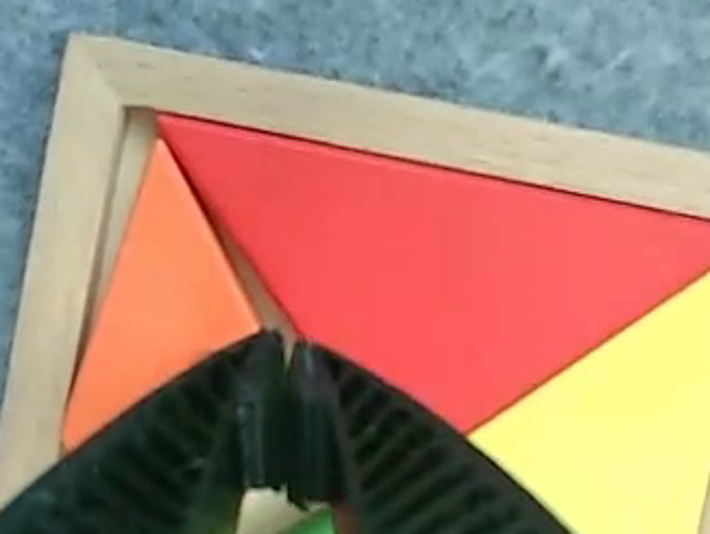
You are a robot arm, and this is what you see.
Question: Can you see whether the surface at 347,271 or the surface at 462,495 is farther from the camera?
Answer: the surface at 347,271

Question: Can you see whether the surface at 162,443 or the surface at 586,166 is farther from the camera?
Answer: the surface at 586,166

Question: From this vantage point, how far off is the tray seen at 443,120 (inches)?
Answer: about 6.1 inches

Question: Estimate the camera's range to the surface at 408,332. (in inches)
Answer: about 6.1 inches

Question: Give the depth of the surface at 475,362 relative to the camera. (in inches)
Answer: about 6.2 inches

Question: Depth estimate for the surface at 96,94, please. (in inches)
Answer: about 6.0 inches

